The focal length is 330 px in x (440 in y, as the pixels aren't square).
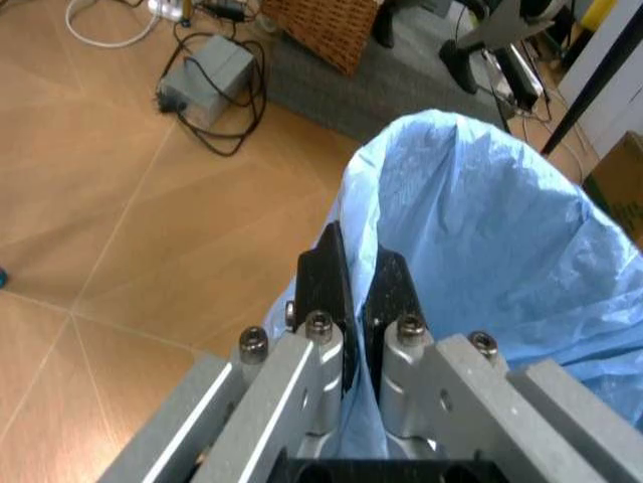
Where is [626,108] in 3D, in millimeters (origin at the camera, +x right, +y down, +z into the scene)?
(1304, -422, 1363)

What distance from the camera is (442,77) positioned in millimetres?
1083

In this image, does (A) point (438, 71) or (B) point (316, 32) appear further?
(A) point (438, 71)

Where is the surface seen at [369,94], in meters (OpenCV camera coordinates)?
(0.140, -0.305, 0.892)

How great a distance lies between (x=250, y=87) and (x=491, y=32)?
747 mm

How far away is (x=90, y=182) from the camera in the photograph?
0.634 m

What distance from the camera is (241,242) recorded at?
0.668 meters

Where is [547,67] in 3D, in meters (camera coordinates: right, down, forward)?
(1.290, -0.732, 1.810)

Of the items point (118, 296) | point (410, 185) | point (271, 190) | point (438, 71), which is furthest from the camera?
point (438, 71)

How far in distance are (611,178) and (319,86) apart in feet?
3.565

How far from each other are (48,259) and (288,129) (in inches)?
22.41

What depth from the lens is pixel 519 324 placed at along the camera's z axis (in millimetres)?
203

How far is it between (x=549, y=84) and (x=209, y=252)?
190.2cm

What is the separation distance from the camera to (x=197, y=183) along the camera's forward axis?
708mm

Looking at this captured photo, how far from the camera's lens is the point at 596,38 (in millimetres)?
1564

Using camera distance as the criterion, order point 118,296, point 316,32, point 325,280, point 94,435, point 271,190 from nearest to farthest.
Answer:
1. point 325,280
2. point 94,435
3. point 118,296
4. point 271,190
5. point 316,32

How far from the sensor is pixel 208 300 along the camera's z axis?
58.6cm

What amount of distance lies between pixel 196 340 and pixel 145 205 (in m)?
0.248

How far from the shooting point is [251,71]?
3.052 ft

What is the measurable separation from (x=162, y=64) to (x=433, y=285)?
90.0cm

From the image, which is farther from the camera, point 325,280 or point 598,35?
point 598,35

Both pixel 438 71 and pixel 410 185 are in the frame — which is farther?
pixel 438 71

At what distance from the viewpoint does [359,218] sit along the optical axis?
9.6 cm
